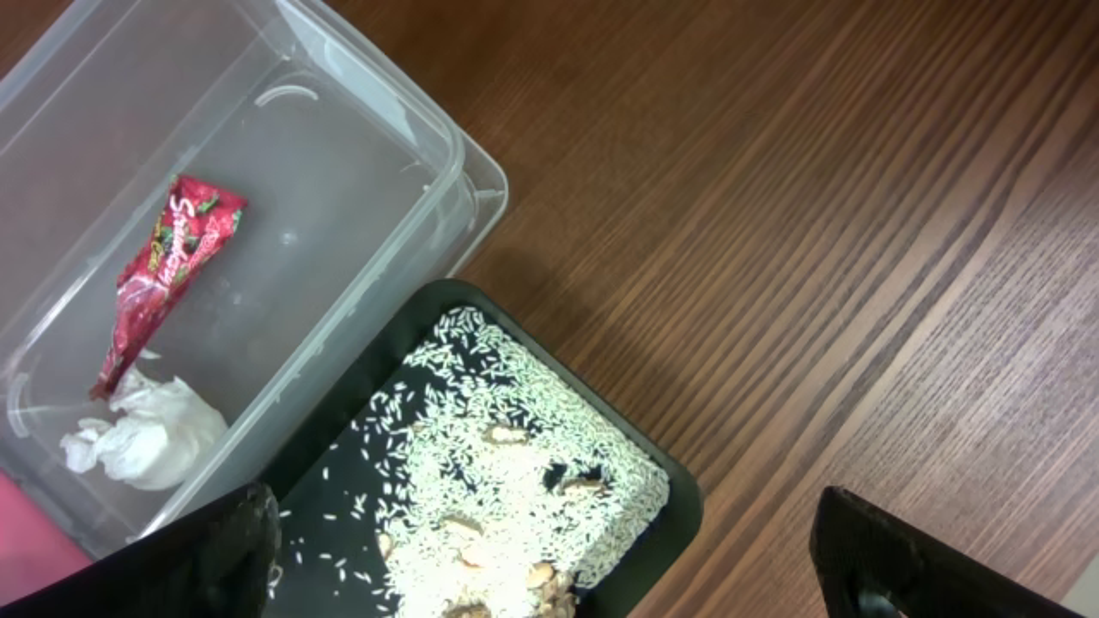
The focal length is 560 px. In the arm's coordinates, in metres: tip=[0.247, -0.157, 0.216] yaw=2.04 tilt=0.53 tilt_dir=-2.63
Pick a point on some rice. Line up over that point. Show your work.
Rice: at (498, 448)
Going straight down, the gripper lands at: (556, 410)
Offset right in the image ≈ -0.033 m
Offset up in the image ≈ -0.023 m
Image right, in the arm's axes = (cos(yaw), sin(yaw)) = (cos(2.04), sin(2.04)) = (-0.452, 0.892)
Image up, in the arm's axes = (-sin(yaw), cos(yaw)) = (-0.892, -0.452)
Move = offset right × image right + offset up × image up = -0.033 × (-0.452, 0.892) + (-0.023) × (-0.892, -0.452) = (0.035, -0.019) m
Target = tip + move = (0.247, -0.157) + (0.035, -0.019) = (0.282, -0.176) m
Distance to move = √(0.035² + (-0.019)²) = 0.040 m
Lined up before the move (within 0.02 m)? 0.040 ≥ 0.02, so no
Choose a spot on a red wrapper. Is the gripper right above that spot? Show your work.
Red wrapper: at (163, 273)
Going straight down, the gripper lands at: (556, 410)
Offset right in the image ≈ -0.225 m
Offset up in the image ≈ 0.075 m
Image right, in the arm's axes = (cos(yaw), sin(yaw)) = (cos(2.04), sin(2.04)) = (-0.452, 0.892)
Image up, in the arm's axes = (-sin(yaw), cos(yaw)) = (-0.892, -0.452)
Move = offset right × image right + offset up × image up = -0.225 × (-0.452, 0.892) + 0.075 × (-0.892, -0.452) = (0.035, -0.235) m
Target = tip + move = (0.247, -0.157) + (0.035, -0.235) = (0.282, -0.392) m
Distance to move = √(0.035² + (-0.235)²) = 0.238 m
Lined up (within 0.02 m)? 0.238 ≥ 0.02, so no
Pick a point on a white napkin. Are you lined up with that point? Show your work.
White napkin: at (148, 428)
Going straight down, the gripper lands at: (556, 410)
Offset right in the image ≈ -0.213 m
Offset up in the image ≈ -0.010 m
Image right, in the arm's axes = (cos(yaw), sin(yaw)) = (cos(2.04), sin(2.04)) = (-0.452, 0.892)
Image up, in the arm's axes = (-sin(yaw), cos(yaw)) = (-0.892, -0.452)
Move = offset right × image right + offset up × image up = -0.213 × (-0.452, 0.892) + (-0.010) × (-0.892, -0.452) = (0.105, -0.185) m
Target = tip + move = (0.247, -0.157) + (0.105, -0.185) = (0.352, -0.342) m
Distance to move = √(0.105² + (-0.185)²) = 0.213 m
Lined up (within 0.02 m)? 0.213 ≥ 0.02, so no
